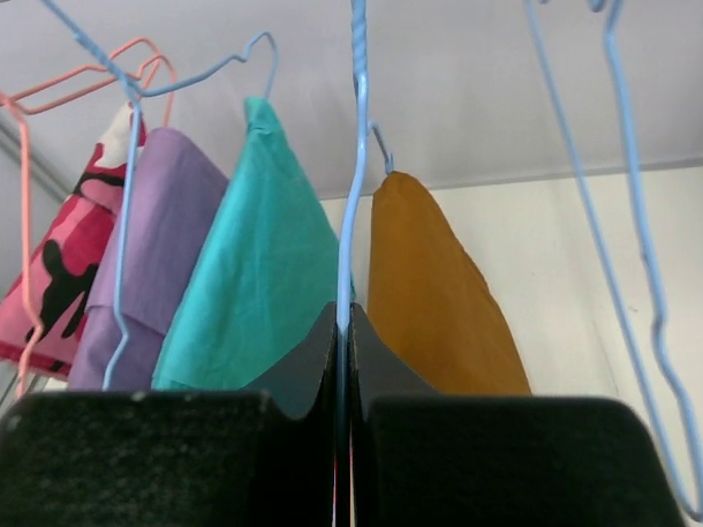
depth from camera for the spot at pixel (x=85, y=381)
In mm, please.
339 millimeters.
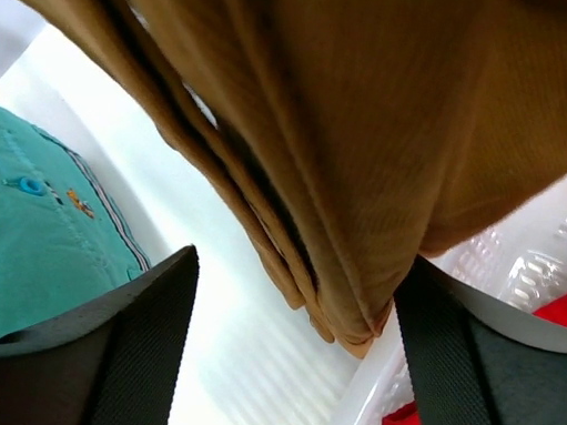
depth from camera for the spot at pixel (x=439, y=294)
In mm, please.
99 millimeters.
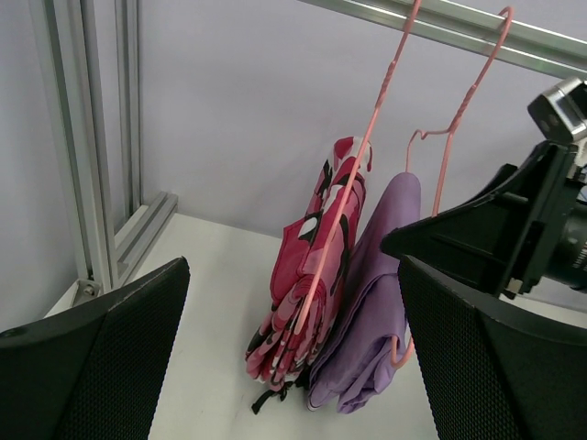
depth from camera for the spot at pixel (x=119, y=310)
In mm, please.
93 millimeters.
